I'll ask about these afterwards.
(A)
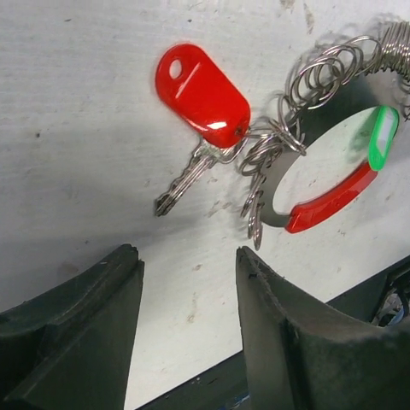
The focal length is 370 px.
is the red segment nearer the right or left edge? right
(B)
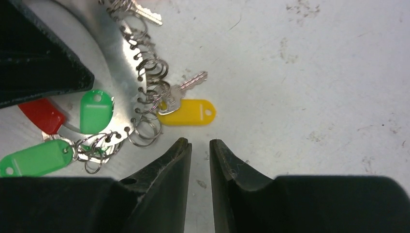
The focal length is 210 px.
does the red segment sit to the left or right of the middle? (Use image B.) left
